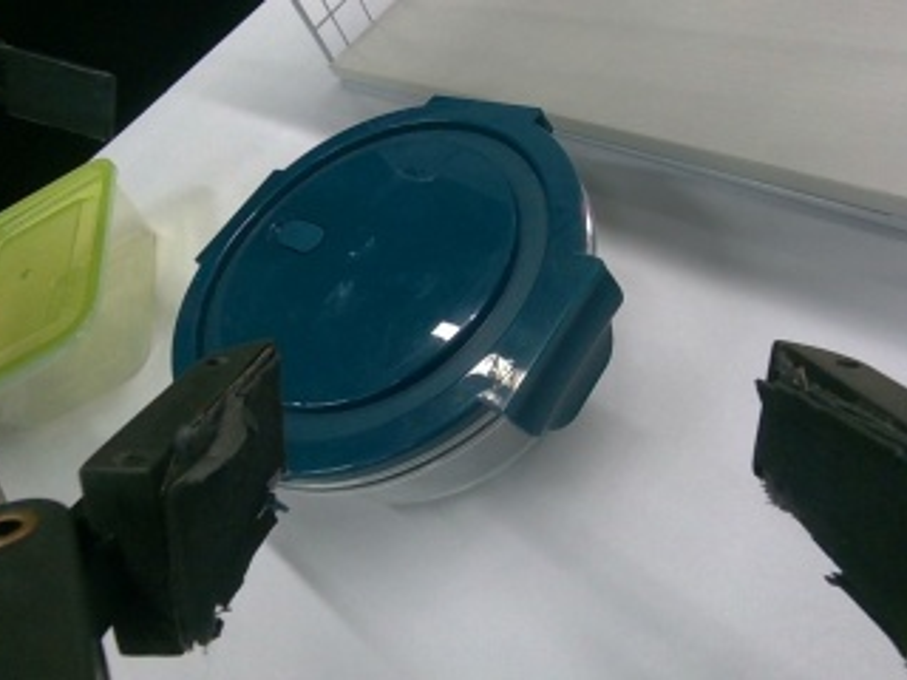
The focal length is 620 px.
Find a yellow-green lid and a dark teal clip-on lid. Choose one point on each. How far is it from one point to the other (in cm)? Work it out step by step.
Yellow-green lid: pixel (24, 304), depth ≈ 31.1 cm
Dark teal clip-on lid: pixel (392, 290), depth ≈ 18.6 cm
Gap in the image plane ≈ 20.2 cm
Depth gap = 31.1 - 18.6 = 12.5 cm
Straight-line distance = √(gap in the image plane² + depth gap²) = √(20.2² + 12.5²) = 23.8 cm
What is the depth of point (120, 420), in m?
0.307
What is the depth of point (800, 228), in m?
0.225
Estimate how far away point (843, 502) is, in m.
0.077
